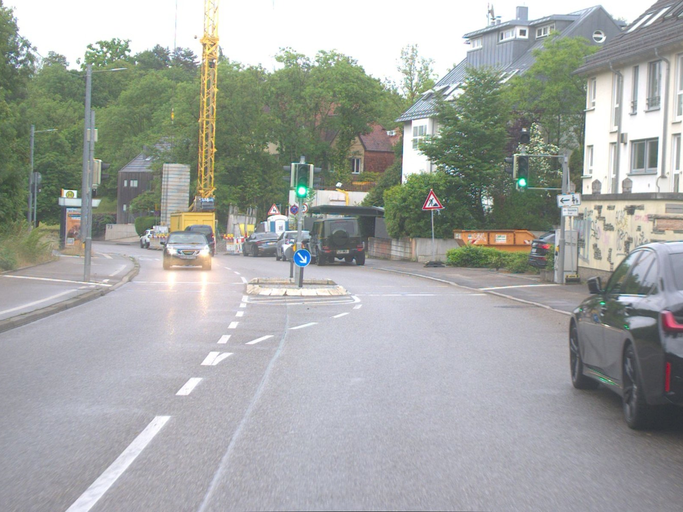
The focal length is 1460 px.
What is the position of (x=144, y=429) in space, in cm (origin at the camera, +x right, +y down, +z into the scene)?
(-149, 130, 1106)

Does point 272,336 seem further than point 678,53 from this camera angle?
No

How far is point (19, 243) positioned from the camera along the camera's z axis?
43.8 meters

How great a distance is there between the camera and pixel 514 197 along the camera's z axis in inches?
2561

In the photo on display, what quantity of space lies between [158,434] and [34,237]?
37.7m

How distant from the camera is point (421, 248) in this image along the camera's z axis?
65245 millimetres

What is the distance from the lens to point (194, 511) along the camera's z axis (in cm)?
790

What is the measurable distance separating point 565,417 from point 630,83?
47.7m

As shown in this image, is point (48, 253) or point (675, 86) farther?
point (675, 86)

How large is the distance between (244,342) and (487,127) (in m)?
45.6

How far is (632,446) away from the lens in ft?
33.9

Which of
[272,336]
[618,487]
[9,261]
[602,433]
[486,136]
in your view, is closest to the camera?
[618,487]

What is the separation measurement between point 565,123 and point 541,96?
1.93 meters

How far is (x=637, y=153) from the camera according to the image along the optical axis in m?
56.2

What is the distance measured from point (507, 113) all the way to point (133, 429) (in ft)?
182

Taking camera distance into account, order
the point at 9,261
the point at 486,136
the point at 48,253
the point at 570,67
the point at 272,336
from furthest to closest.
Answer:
the point at 570,67 → the point at 486,136 → the point at 48,253 → the point at 9,261 → the point at 272,336

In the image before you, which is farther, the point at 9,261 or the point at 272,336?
the point at 9,261

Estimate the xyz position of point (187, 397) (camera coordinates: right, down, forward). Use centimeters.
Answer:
(-138, 126, 1312)

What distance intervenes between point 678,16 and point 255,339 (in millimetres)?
39585

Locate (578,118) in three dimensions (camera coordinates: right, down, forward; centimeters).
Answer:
(1166, -671, 7182)

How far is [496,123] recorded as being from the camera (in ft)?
210

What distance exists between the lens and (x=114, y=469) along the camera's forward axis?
9.29 metres

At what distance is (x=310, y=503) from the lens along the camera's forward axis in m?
8.17
